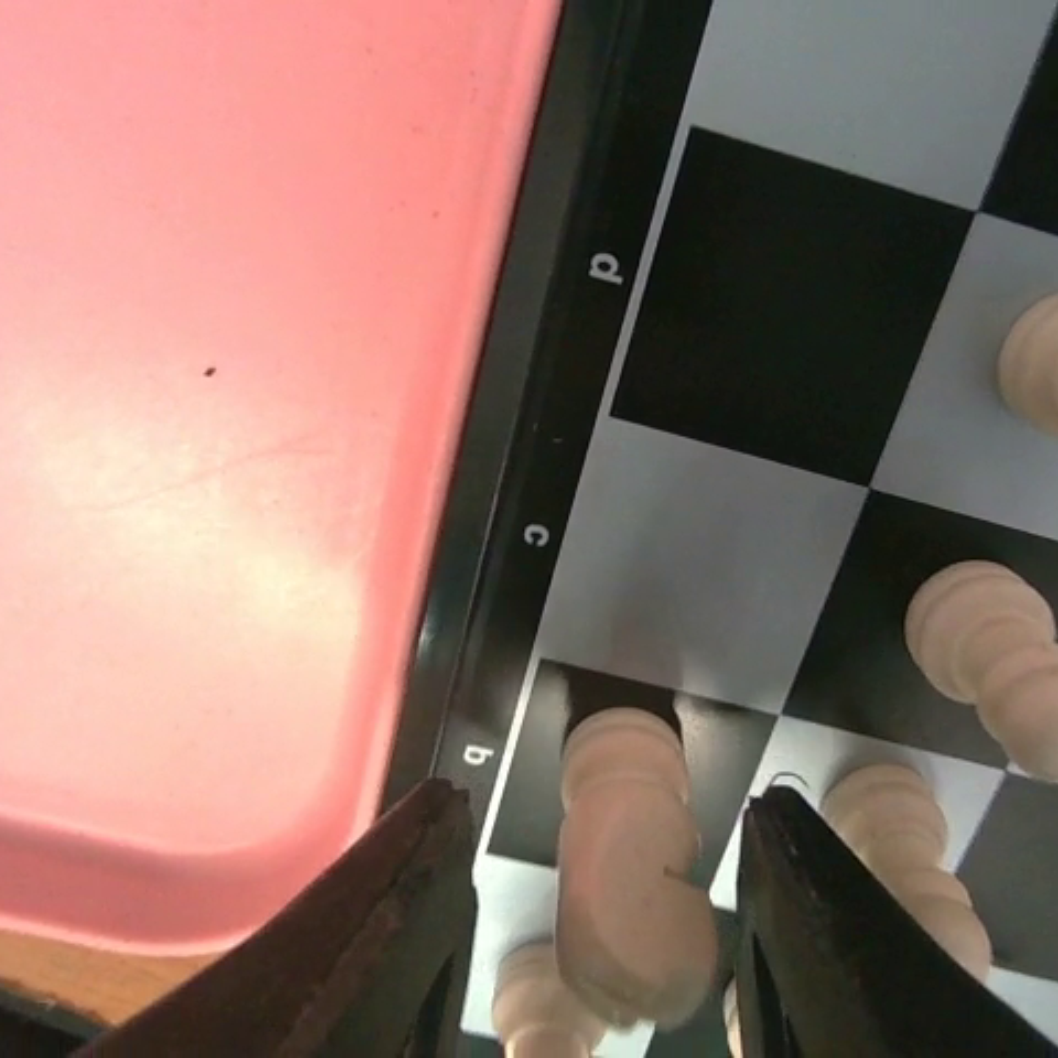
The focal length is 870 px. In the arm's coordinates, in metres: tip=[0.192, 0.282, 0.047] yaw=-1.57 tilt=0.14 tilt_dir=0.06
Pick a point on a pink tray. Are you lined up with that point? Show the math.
Pink tray: pixel (203, 225)
Spot straight below the gripper: (614, 833)
Offset right in the image ≈ -0.051 m
Offset up in the image ≈ 0.065 m
Image right, in the arm's axes = (cos(yaw), sin(yaw)) = (cos(-1.57), sin(-1.57)) = (0.001, -1.000)
Image up, in the arm's axes = (-sin(yaw), cos(yaw)) = (1.000, 0.001)
Move = offset right × image right + offset up × image up = -0.051 × (0.001, -1.000) + 0.065 × (1.000, 0.001) = (0.065, 0.051) m
Goal = tip + move = (0.192, 0.282) + (0.065, 0.051) = (0.257, 0.333) m
Length of the move = √(0.065² + 0.051²) = 0.083 m
Lined up (within 0.02 m)? 0.083 ≥ 0.02, so no
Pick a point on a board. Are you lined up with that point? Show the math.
Board: pixel (772, 439)
Spot straight below the gripper: (614, 833)
Offset right in the image ≈ 0.017 m
Offset up in the image ≈ 0.041 m
Image right, in the arm's axes = (cos(yaw), sin(yaw)) = (cos(-1.57), sin(-1.57)) = (0.001, -1.000)
Image up, in the arm's axes = (-sin(yaw), cos(yaw)) = (1.000, 0.001)
Move = offset right × image right + offset up × image up = 0.017 × (0.001, -1.000) + 0.041 × (1.000, 0.001) = (0.041, -0.017) m
Goal = tip + move = (0.192, 0.282) + (0.041, -0.017) = (0.233, 0.265) m
Length of the move = √(0.041² + (-0.017)²) = 0.044 m
Lined up (within 0.02 m)? 0.044 ≥ 0.02, so no
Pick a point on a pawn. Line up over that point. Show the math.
Pawn: pixel (979, 629)
Spot straight below the gripper: (614, 833)
Offset right in the image ≈ 0.040 m
Offset up in the image ≈ 0.022 m
Image right, in the arm's axes = (cos(yaw), sin(yaw)) = (cos(-1.57), sin(-1.57)) = (0.001, -1.000)
Image up, in the arm's axes = (-sin(yaw), cos(yaw)) = (1.000, 0.001)
Move = offset right × image right + offset up × image up = 0.040 × (0.001, -1.000) + 0.022 × (1.000, 0.001) = (0.022, -0.040) m
Goal = tip + move = (0.192, 0.282) + (0.022, -0.040) = (0.214, 0.242) m
Length of the move = √(0.022² + (-0.040)²) = 0.046 m
Already lined up (within 0.02 m)? 0.046 ≥ 0.02, so no
